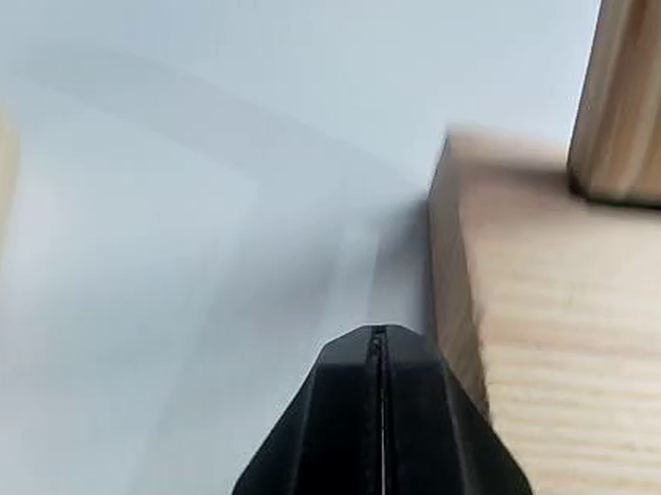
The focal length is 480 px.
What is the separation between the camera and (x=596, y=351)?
3.65 inches

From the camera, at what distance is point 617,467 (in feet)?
0.26

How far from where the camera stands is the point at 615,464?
0.257ft

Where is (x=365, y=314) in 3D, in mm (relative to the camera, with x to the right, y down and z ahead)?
(9, 17, 121)

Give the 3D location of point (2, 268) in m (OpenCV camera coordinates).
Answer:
(-0.077, 0.006, 0.121)

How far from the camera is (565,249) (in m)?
0.11

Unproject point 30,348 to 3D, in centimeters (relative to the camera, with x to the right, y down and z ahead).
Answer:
(-6.5, 2.2, 10.8)

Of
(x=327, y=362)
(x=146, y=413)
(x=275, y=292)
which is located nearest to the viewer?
(x=327, y=362)

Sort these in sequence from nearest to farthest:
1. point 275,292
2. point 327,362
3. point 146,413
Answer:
point 327,362
point 146,413
point 275,292

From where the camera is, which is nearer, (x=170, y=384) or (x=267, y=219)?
(x=170, y=384)

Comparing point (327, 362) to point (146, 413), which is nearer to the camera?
point (327, 362)

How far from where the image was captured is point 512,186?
0.422ft

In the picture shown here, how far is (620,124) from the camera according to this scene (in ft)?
0.39

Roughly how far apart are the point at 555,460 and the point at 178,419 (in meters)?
0.07

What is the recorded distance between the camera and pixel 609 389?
0.09 m

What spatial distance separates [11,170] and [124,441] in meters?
0.09

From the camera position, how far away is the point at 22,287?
0.12 metres

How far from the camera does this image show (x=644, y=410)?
85mm

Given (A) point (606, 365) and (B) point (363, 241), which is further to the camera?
(B) point (363, 241)

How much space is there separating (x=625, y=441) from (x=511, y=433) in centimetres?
2.2

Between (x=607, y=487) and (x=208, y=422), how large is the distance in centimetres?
7.8

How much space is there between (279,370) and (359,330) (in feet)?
0.10
